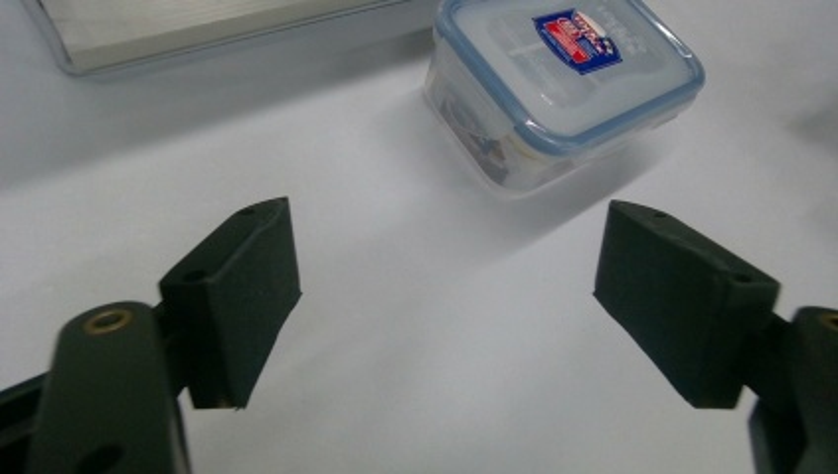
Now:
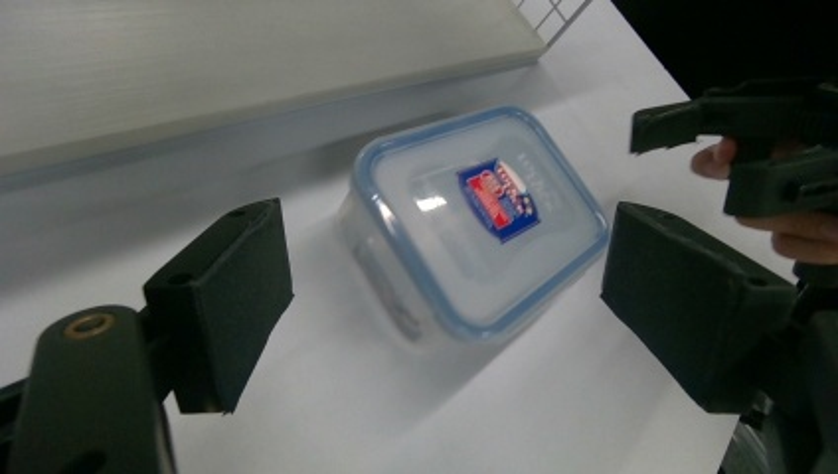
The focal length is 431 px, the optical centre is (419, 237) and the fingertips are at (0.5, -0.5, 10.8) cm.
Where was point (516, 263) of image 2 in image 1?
[598, 93]
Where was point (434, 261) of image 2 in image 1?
[514, 84]
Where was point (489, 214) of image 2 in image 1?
[567, 51]
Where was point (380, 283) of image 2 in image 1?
[466, 130]
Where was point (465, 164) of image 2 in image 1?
[542, 12]
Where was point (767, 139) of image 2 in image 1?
out of view
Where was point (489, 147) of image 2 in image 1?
[565, 1]
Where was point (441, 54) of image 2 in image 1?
out of view
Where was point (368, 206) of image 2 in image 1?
[450, 43]
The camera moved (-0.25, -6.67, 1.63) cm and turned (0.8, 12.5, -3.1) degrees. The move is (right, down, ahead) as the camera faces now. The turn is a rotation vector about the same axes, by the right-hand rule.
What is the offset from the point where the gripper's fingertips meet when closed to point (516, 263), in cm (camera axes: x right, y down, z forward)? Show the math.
Match in image 1: (598, 93)
Lens distortion: small
Corrected for the turn = (598, 93) rotated by (-0.8, -12.5, 3.1) degrees = (502, 115)
Disparity in y = 115 - 263 = -148 px
Pixels from centre = 115 - 237 = -122 px
Depth = (focal length · move down - pixels from centre · move ahead) / disparity = (431 · (-6.67) - (-122) · 1.63) / (-148) = (-2874.77 - (-198.86)) / (-148) = -2675.91 / (-148) = 18.1 cm
Right of the camera = (x - centre x) · depth / focal length = (516 - 419) · 18.1 / 431 = 4.1 cm
Down from the camera = (y - centre y) · depth / focal length = (263 - 237) · 18.1 / 431 = 1.1 cm
Offset = (right, down, depth) - fingertips = (4.1, 1.1, 18.1) - (0.5, -0.5, 10.8) = (3.6, 1.6, 7.3) cm
If I closed now, would that point be between the fingertips? no
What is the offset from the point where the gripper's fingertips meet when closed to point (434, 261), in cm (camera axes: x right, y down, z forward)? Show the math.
Match in image 1: (514, 84)
Lens distortion: small
Corrected for the turn = (514, 84) rotated by (-0.8, -12.5, 3.1) degrees = (426, 97)
Disparity in y = 97 - 261 = -164 px
Pixels from centre = 97 - 237 = -140 px
Depth = (focal length · move down - pixels from centre · move ahead) / disparity = (431 · (-6.67) - (-140) · 1.63) / (-164) = (-2874.77 - (-228.2)) / (-164) = -2646.57 / (-164) = 16.1 cm
Right of the camera = (x - centre x) · depth / focal length = (434 - 419) · 16.1 / 431 = 0.6 cm
Down from the camera = (y - centre y) · depth / focal length = (261 - 237) · 16.1 / 431 = 0.9 cm
Offset = (right, down, depth) - fingertips = (0.6, 0.9, 16.1) - (0.5, -0.5, 10.8) = (0.1, 1.4, 5.3) cm
If I closed now, would that point be between the fingertips? no
